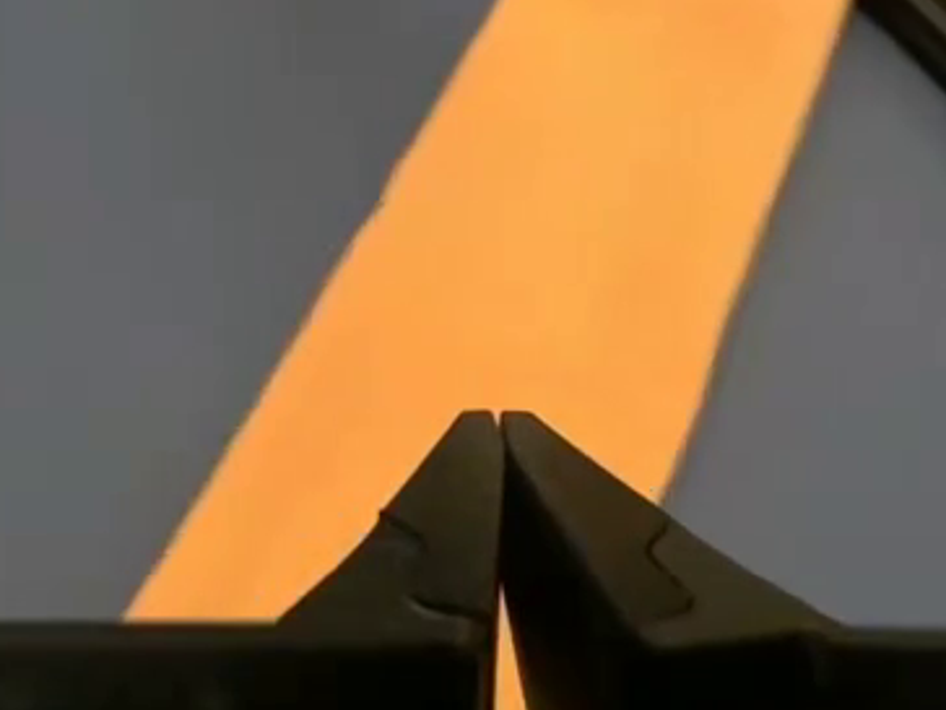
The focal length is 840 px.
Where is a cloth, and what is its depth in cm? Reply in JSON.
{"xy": [539, 276], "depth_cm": 27.5}
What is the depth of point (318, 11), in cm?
32.1
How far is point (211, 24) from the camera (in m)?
0.323
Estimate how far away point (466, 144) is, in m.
0.294
